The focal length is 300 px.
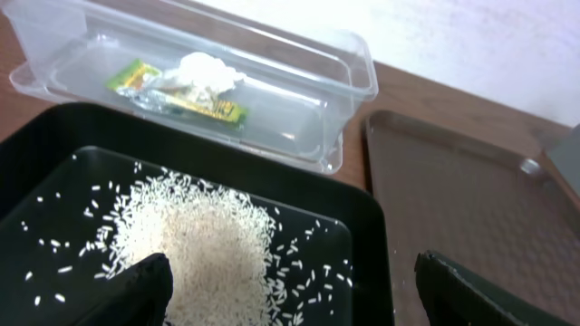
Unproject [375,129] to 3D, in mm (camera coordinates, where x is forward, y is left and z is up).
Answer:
(400, -113, 45)

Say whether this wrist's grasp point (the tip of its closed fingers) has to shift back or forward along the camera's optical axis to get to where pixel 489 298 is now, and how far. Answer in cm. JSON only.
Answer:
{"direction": "back", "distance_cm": 3.5}

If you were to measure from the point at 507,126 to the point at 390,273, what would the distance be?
49.4cm

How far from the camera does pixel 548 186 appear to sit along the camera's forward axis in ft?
1.38

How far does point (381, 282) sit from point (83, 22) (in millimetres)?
299

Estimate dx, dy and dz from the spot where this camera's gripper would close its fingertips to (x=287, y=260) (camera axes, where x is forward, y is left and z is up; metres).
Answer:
(0.135, 0.002, -0.042)

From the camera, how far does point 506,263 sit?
29.8 cm

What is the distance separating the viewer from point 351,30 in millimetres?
535

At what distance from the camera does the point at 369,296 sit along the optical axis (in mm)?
217

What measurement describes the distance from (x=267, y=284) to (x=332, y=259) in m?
0.06

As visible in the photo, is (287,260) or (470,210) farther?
(470,210)

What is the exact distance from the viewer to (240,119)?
0.921ft

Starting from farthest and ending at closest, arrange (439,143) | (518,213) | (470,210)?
1. (439,143)
2. (518,213)
3. (470,210)

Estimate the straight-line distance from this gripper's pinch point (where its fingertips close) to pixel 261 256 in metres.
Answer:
0.14

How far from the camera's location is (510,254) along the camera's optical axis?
0.31 m

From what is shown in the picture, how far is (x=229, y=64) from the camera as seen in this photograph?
0.23m

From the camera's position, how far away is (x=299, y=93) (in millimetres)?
252

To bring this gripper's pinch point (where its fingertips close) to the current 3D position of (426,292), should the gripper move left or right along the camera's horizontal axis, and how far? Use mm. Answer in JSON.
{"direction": "right", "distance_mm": 41}

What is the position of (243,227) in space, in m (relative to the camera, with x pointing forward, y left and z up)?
(0.238, 0.039, -0.052)

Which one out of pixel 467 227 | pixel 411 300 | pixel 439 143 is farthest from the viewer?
pixel 439 143

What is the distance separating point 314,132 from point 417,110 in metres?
0.27

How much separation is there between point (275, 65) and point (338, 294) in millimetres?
184

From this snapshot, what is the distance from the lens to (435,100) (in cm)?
52.9

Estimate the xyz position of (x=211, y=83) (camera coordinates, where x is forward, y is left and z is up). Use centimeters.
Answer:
(25.4, 6.9, 6.9)

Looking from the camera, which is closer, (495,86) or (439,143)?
(439,143)

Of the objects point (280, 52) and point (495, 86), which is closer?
point (280, 52)

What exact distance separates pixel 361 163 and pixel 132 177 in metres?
0.23
